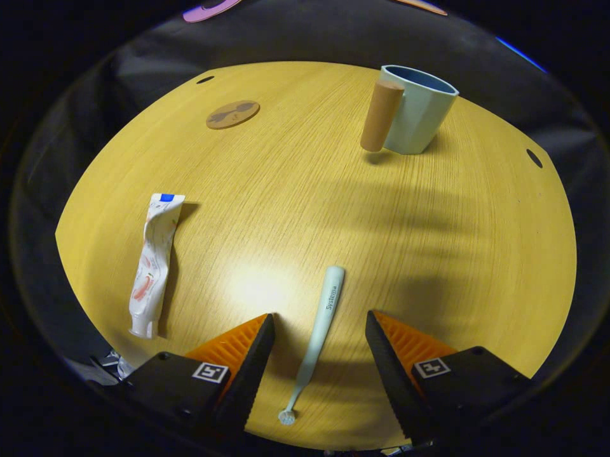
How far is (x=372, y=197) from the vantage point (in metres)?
0.17

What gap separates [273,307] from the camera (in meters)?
0.14

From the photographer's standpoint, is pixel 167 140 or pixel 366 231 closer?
pixel 366 231

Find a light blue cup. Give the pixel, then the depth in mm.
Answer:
(419, 111), 132 mm

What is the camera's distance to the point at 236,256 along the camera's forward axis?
0.531ft

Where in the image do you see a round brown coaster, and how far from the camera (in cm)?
(232, 114), 23.8 cm

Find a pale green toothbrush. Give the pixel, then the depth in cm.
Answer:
(321, 330), 12.9 cm

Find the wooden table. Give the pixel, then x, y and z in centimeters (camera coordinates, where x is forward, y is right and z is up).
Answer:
(451, 254), at (14.6, 13.0, -2.5)

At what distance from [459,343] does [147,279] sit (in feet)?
0.95

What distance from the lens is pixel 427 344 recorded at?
80 millimetres

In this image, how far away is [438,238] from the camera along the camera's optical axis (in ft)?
0.50

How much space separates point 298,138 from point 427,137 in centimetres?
14.2

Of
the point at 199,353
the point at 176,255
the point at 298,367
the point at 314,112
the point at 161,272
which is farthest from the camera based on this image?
the point at 314,112

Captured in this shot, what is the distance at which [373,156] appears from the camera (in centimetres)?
19.1

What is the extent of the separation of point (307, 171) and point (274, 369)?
202 millimetres

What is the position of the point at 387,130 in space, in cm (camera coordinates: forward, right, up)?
(14.4, 6.8, 9.5)

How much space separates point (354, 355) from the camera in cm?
12.3

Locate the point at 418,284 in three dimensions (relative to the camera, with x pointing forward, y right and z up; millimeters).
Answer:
(140, 91, -51)

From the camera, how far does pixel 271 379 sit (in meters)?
0.12

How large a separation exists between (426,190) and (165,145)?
0.36 meters

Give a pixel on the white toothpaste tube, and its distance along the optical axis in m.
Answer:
(152, 263), 0.143 m

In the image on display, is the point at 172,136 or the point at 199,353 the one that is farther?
the point at 172,136
